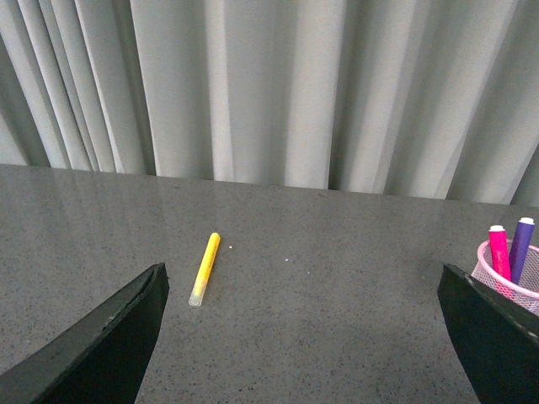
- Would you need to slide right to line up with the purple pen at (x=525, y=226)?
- Yes.
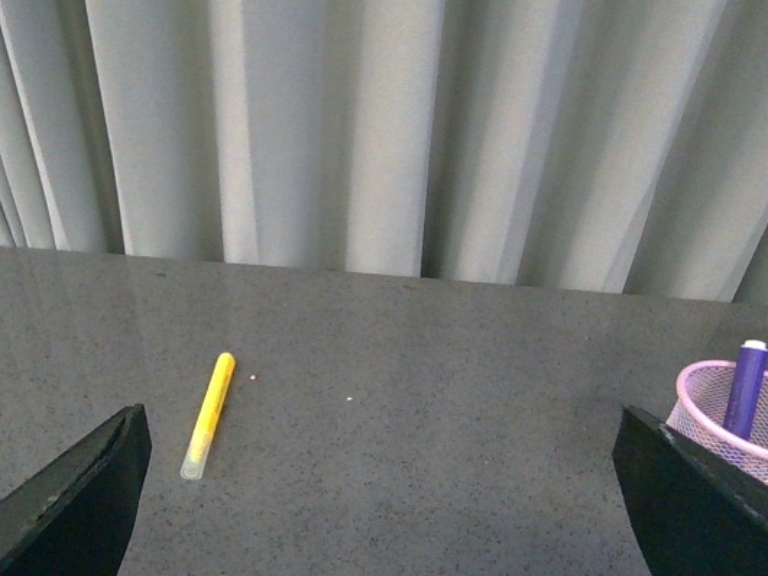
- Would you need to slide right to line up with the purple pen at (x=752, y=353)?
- Yes.
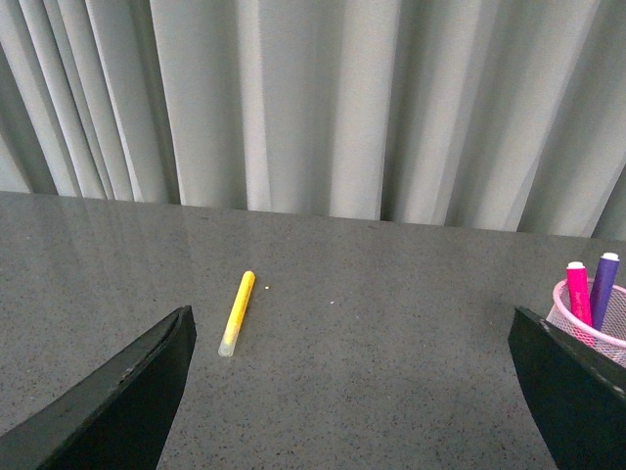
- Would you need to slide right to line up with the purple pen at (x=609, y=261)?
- Yes.
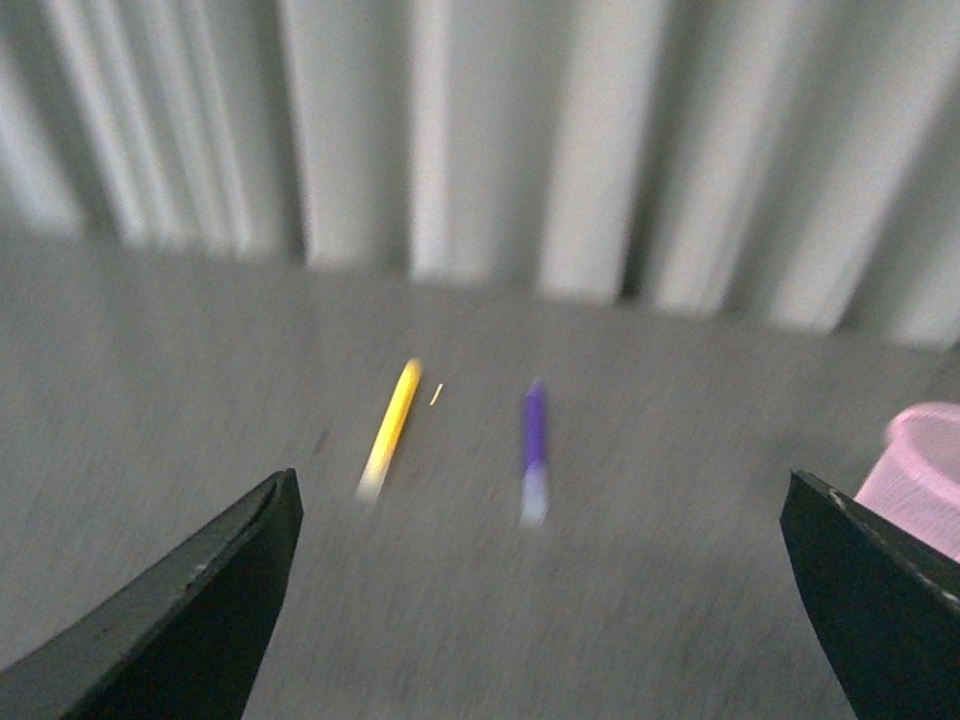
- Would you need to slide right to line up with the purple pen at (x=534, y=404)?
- Yes.
